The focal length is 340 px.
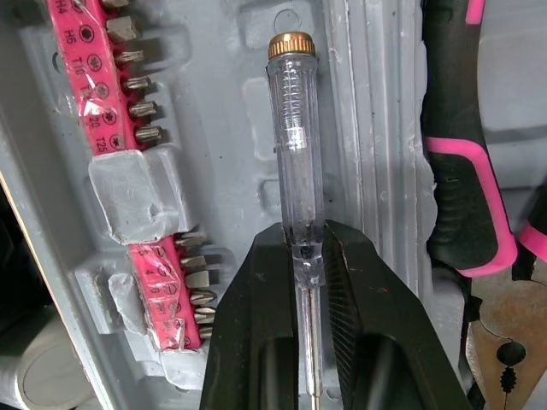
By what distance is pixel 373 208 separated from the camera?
3.96 inches

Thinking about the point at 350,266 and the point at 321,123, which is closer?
the point at 350,266

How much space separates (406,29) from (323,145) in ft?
0.12

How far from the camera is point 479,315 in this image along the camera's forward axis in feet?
0.36

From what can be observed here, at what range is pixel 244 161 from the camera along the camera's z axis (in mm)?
108

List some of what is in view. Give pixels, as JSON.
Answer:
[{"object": "clear tester", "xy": [296, 144]}]

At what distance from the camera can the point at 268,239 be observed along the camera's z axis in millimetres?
89

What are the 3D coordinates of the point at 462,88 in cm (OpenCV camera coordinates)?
(4.9, -3.1, 8.7)

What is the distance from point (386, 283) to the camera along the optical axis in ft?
0.23

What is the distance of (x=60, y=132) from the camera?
117mm

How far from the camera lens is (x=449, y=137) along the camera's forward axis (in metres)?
0.09

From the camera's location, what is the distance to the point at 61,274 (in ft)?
0.41

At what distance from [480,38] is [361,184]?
0.158ft

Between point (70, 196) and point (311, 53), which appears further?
point (70, 196)

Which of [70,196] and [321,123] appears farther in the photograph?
[70,196]

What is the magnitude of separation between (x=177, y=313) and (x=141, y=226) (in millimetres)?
37

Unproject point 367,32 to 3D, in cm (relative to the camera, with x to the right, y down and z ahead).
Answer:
(2.3, -4.4, 8.5)
